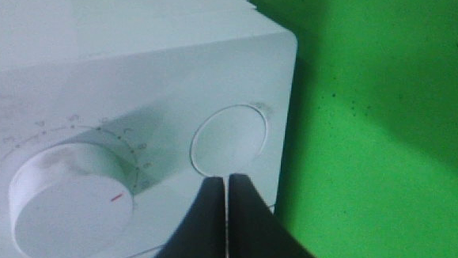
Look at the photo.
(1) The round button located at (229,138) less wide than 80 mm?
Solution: yep
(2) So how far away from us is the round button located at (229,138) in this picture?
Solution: 6.1 in
